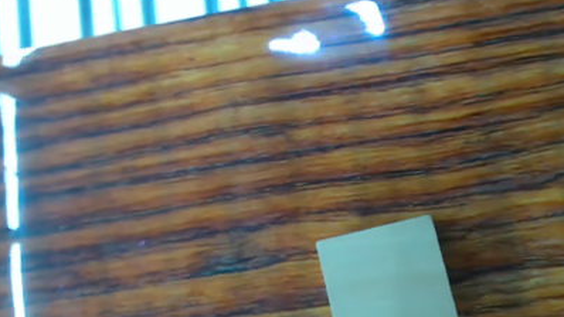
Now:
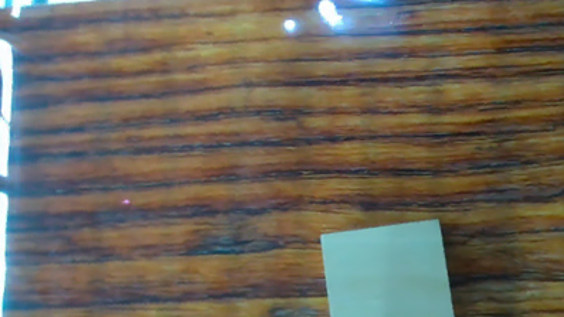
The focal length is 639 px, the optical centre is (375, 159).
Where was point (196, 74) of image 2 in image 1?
[183, 100]
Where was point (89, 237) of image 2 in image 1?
[96, 269]
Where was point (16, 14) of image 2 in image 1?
[4, 62]
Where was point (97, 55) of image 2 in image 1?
[86, 93]
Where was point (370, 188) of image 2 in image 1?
[365, 193]
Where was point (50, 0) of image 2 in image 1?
[35, 45]
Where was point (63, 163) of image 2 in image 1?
[63, 200]
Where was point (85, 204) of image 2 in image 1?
[88, 238]
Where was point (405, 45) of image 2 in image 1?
[384, 49]
